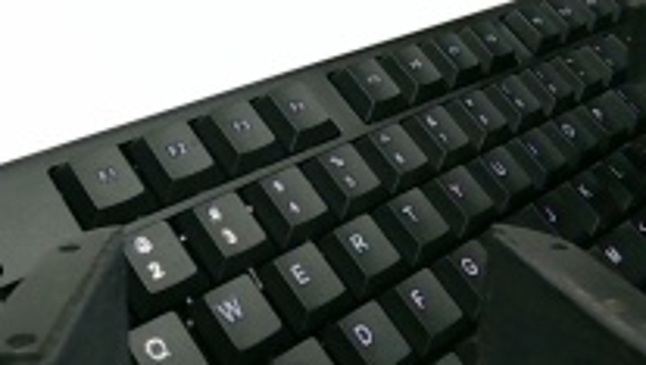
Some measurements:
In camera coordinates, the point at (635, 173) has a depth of 8.7 inches.
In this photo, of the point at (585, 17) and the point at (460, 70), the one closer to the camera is the point at (460, 70).
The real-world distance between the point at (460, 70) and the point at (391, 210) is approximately 2.6 inches.
